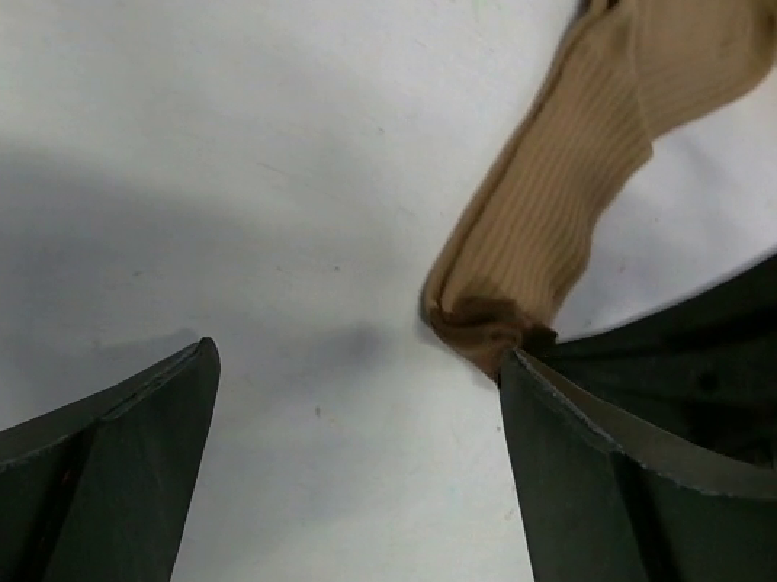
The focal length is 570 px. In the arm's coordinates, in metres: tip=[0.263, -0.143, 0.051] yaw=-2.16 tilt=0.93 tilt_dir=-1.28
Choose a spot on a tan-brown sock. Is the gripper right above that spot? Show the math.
Tan-brown sock: pixel (661, 51)
Spot straight below the gripper: (273, 323)
Gap right in the picture ≈ 0.213 m
Gap up in the picture ≈ 0.108 m
Picture right, in the arm's axes = (cos(yaw), sin(yaw)) = (cos(-2.16), sin(-2.16)) = (-0.556, -0.831)
Picture up, in the arm's axes = (-sin(yaw), cos(yaw)) = (0.831, -0.556)
Move = gap right * picture right + gap up * picture up = 0.213 * (-0.556, -0.831) + 0.108 * (0.831, -0.556) = (-0.029, -0.237) m
Target = tip + move = (0.263, -0.143) + (-0.029, -0.237) = (0.234, -0.380) m
Distance to move = sqrt((-0.029)^2 + (-0.237)^2) = 0.239 m
Lined up (within 0.02 m)? 0.239 >= 0.02, so no
